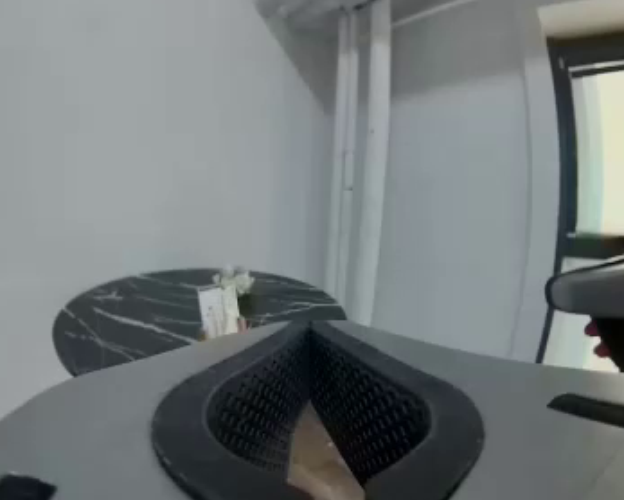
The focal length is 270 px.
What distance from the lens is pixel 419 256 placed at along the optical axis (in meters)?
1.132

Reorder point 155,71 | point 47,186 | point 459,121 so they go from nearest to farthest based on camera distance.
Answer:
point 47,186, point 155,71, point 459,121

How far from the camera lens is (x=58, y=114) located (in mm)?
625

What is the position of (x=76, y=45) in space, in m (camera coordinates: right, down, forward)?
(-0.838, -0.671, 0.582)

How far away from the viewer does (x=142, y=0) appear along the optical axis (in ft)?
2.185

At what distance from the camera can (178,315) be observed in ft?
2.221

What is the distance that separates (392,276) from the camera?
1234mm

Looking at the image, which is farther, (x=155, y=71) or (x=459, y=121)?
(x=459, y=121)

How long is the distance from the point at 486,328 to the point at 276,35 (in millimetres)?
1641

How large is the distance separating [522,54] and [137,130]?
1477 mm

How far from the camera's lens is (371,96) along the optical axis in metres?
0.963

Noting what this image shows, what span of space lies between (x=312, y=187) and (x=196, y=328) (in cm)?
101.0

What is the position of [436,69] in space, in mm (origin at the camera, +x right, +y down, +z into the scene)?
(551, -750, 944)

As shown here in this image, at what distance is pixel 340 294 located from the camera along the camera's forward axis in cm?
121.5

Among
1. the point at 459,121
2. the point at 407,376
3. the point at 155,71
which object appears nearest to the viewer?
the point at 407,376

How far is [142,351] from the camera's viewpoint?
50.1 cm

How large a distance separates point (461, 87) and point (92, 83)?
1.419 metres

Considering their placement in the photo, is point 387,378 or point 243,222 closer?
point 387,378

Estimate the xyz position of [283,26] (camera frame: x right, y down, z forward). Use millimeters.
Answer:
(-144, -1165, 1112)

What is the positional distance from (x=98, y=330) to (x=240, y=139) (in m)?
0.920

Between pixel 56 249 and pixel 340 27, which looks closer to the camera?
pixel 56 249

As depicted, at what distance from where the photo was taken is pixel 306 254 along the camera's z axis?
149.6 cm

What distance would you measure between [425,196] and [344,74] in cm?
65.3
